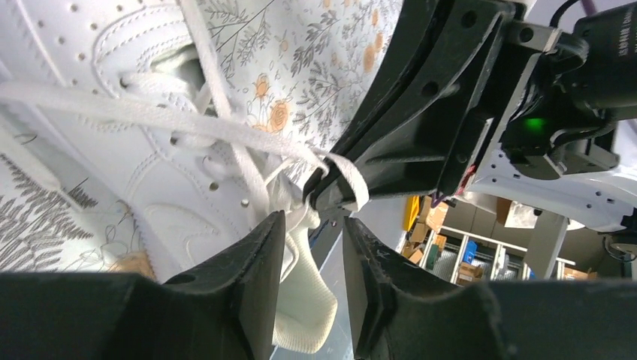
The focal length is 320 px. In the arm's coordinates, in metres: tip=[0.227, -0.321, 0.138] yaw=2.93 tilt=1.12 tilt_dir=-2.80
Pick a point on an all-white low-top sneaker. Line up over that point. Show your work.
All-white low-top sneaker: at (111, 78)
Going straight down, the gripper lands at: (146, 175)
Gap right in the picture ~ -0.045 m
Gap up in the picture ~ 0.065 m
Picture right, in the arm's axes = (cos(yaw), sin(yaw)) = (cos(2.93), sin(2.93)) = (-0.978, 0.210)
Picture up, in the arm's axes = (-sin(yaw), cos(yaw)) = (-0.210, -0.978)
Move = gap right * picture right + gap up * picture up = -0.045 * (-0.978, 0.210) + 0.065 * (-0.210, -0.978) = (0.030, -0.073) m
Goal = tip + move = (0.227, -0.321) + (0.030, -0.073) = (0.257, -0.394) m
Distance to move = sqrt(0.030**2 + (-0.073)**2) = 0.079 m
Lined up before the move (within 0.02 m)? 0.079 >= 0.02, so no
